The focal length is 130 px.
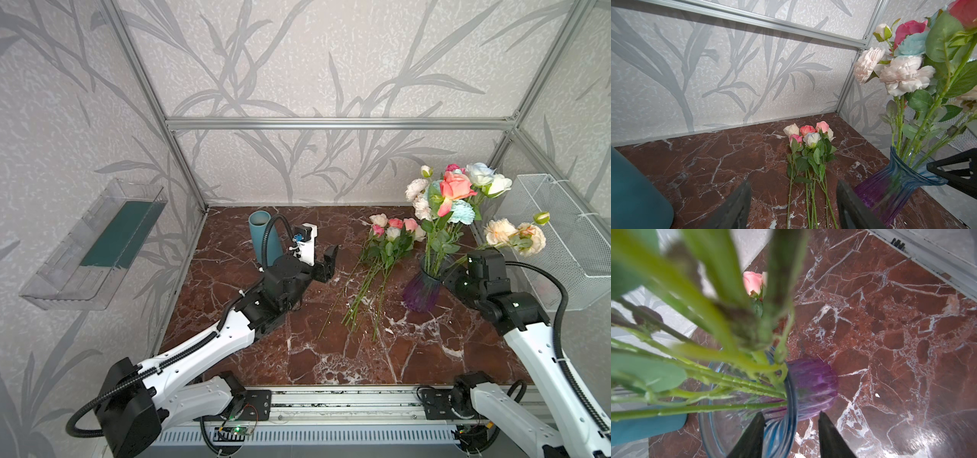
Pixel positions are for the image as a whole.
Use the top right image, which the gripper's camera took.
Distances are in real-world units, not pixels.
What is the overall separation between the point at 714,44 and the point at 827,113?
0.64 m

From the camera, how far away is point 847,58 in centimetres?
71.2

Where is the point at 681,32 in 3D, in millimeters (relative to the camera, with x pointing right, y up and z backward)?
(-317, 216, -362)

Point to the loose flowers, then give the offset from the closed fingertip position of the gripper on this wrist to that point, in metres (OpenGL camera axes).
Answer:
[809,156], offset (0.060, -0.095, -0.375)

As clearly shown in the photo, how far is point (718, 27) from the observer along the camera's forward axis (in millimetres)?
394

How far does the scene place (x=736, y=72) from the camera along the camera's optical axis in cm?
48.7

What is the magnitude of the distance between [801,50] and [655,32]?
0.46 m

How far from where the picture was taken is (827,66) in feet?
2.23

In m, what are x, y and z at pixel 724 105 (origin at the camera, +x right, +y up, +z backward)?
(-0.285, 0.033, -0.527)

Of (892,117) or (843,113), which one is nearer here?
(892,117)

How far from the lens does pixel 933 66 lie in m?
0.21

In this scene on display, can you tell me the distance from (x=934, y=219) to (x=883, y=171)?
30.1 cm

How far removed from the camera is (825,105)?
32.70 inches

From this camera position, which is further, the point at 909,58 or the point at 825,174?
the point at 825,174

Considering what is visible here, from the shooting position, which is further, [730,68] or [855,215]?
[730,68]

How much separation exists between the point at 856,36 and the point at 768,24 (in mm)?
474

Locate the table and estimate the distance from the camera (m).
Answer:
(710, 162), 0.414 m

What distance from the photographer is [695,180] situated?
1.195ft

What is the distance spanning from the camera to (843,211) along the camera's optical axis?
0.08 metres
